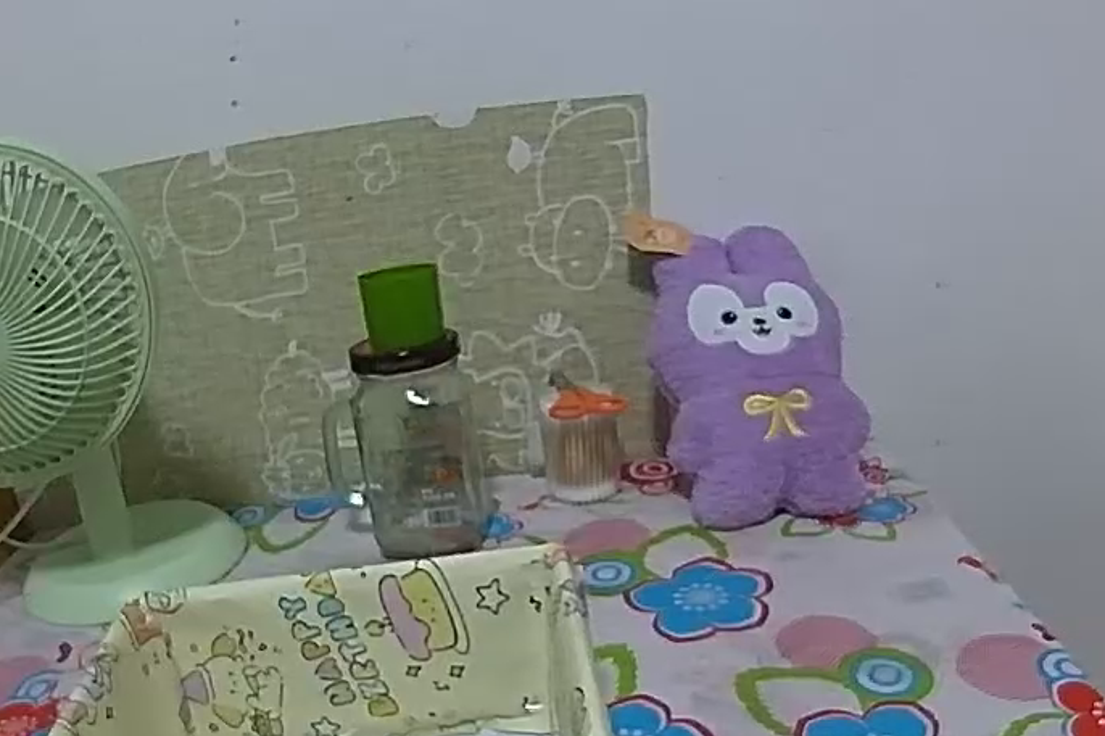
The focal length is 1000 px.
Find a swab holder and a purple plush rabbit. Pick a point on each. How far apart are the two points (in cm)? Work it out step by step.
Swab holder: at (582, 438), depth ≈ 68.4 cm
Purple plush rabbit: at (759, 382), depth ≈ 63.2 cm
Difference across the image ≈ 11.9 cm
Depth difference = 68.4 − 63.2 = 5.2 cm
Distance = √(difference across the image² + depth difference²) = √(11.9² + 5.2²) = 13.0 cm
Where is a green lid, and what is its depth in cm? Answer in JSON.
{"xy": [401, 308], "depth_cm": 59.8}
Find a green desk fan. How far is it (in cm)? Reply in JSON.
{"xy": [10, 358], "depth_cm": 49.8}
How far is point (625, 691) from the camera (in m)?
0.482
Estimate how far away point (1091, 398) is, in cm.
78.0
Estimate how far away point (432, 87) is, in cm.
66.8
